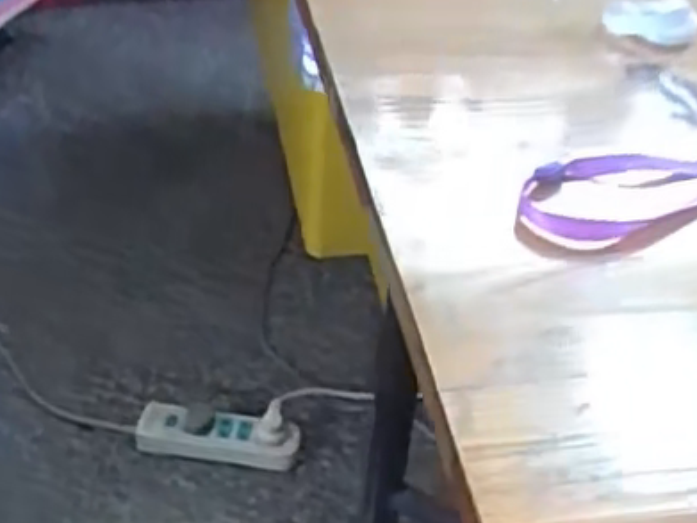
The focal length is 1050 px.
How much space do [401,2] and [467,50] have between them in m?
0.04

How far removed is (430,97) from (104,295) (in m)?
1.06

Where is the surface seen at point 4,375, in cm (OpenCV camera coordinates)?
(-44.2, 14.6, 135.0)

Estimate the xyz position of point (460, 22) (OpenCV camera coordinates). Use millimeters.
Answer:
(59, -126, 549)

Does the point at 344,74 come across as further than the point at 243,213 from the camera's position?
No

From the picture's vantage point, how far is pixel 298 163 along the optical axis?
1.02 metres

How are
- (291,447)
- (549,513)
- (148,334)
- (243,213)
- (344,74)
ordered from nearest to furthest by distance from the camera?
(549,513)
(344,74)
(291,447)
(148,334)
(243,213)

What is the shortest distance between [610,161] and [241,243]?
43.47 inches

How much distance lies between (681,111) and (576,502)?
272 millimetres

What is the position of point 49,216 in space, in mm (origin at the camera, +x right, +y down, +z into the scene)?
(-475, -71, 1661)

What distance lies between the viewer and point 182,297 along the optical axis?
57.73 inches

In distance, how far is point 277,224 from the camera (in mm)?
1533

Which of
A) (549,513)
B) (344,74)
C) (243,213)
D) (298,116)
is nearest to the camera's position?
(549,513)

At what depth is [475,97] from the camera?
0.53m

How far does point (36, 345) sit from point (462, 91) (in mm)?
1036

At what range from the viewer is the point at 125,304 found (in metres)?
1.48

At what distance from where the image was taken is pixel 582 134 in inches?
21.07

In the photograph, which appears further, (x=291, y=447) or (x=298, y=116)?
(x=291, y=447)

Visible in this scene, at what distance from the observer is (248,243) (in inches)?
60.26

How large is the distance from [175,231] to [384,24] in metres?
1.10

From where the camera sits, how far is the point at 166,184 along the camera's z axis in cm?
168.5

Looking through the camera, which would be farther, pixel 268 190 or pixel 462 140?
pixel 268 190

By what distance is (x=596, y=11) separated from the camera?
0.60 metres
